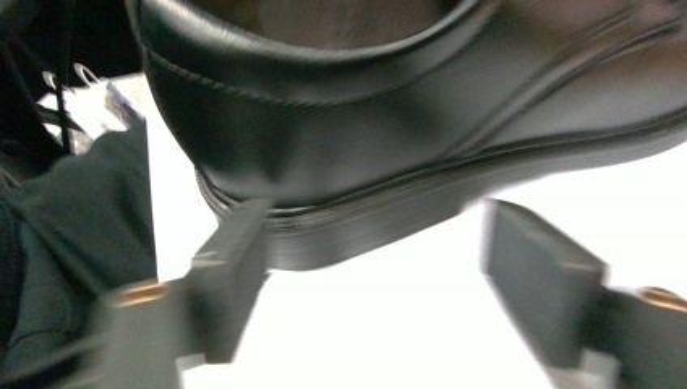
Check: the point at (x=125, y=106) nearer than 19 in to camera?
No
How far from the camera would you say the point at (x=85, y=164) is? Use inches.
Approximately 11.5 in
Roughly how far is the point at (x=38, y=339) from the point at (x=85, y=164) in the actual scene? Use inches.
Approximately 5.8 in
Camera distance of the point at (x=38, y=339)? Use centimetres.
Approximately 20.3 cm
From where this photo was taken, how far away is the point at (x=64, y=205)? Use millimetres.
Approximately 270 mm
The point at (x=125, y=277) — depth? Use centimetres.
Approximately 25.9 cm
